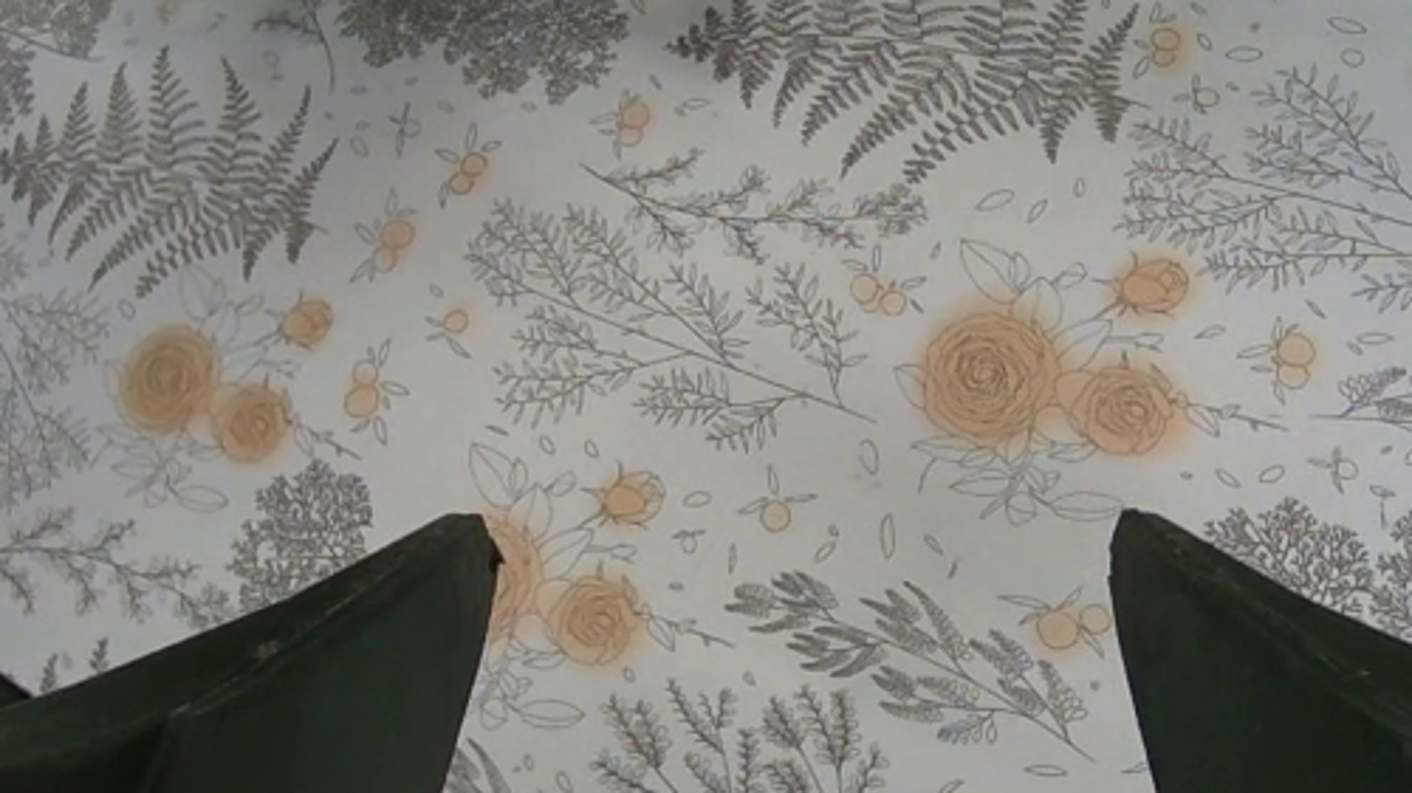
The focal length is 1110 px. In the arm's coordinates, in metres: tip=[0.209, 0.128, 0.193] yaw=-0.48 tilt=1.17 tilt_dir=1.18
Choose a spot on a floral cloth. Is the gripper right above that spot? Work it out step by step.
Floral cloth: pixel (797, 272)
Spot straight below the gripper: (933, 636)
Gap right in the image ≈ -0.040 m
Gap up in the image ≈ 0.114 m
Image right, in the arm's axes = (cos(yaw), sin(yaw)) = (cos(-0.48), sin(-0.48)) = (0.887, -0.462)
Image up, in the arm's axes = (-sin(yaw), cos(yaw)) = (0.462, 0.887)
Move = gap right · image right + gap up · image up = -0.040 · (0.887, -0.462) + 0.114 · (0.462, 0.887) = (0.017, 0.120) m
Goal = tip + move = (0.209, 0.128) + (0.017, 0.120) = (0.226, 0.248) m
Length of the move = √(0.017² + 0.120²) = 0.121 m
Lined up (within 0.02 m)? 0.121 ≥ 0.02, so no
